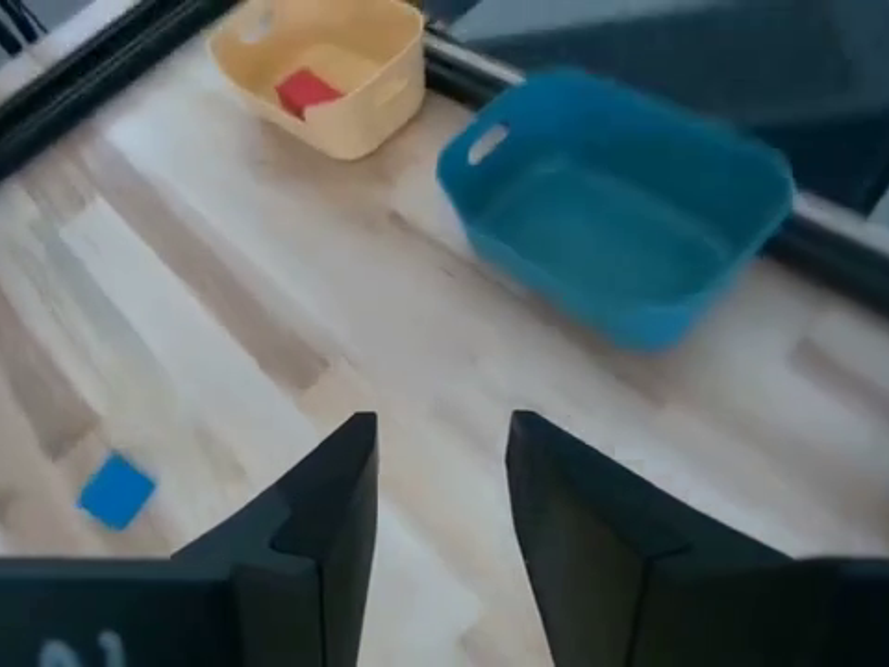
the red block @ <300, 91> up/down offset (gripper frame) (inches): 2.8 up
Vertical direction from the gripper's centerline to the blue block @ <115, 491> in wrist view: down
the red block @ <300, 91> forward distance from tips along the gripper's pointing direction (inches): 15.5
